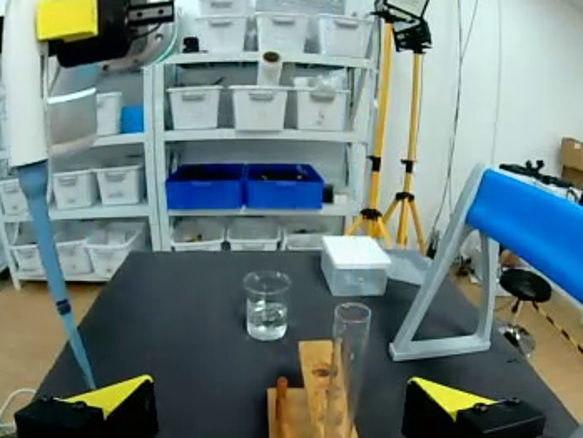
Which lies at the greater depth: the spot at pixel 460,355 or the tube at 344,370? Return JSON. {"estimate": "spot at pixel 460,355"}
In this image, is the spot at pixel 381,61 over 8 feet away from the camera? Return JSON. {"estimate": false}
does the tip box at 354,264 exceed 3.2 feet in distance from the camera
Return JSON. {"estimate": false}
the camera and the spot at pixel 269,269 more than 1 foot apart? Return JSON. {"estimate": true}
Estimate how far from the lens the spot at pixel 89,228 is. [feet] Return JSON. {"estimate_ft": 6.7}
depth from camera for the spot at pixel 406,131
[feet] Return JSON. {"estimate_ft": 7.8}
Can you estimate how far the tube at 344,370 is from the tip box at 354,264 (feet)? Return JSON. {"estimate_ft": 1.3}
need distance the spot at pixel 89,228 to the spot at pixel 269,269
[feet] Return JSON. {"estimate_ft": 6.1}
